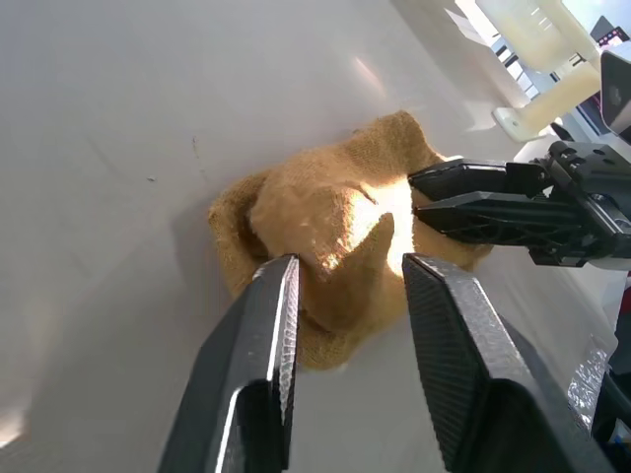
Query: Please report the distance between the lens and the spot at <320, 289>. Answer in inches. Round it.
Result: 4 inches.
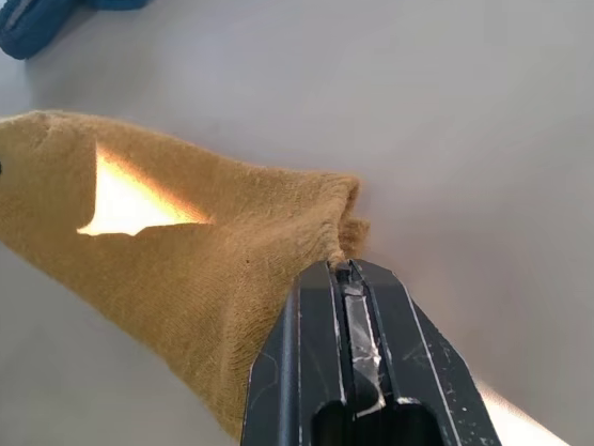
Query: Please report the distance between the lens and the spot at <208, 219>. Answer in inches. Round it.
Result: 6 inches.
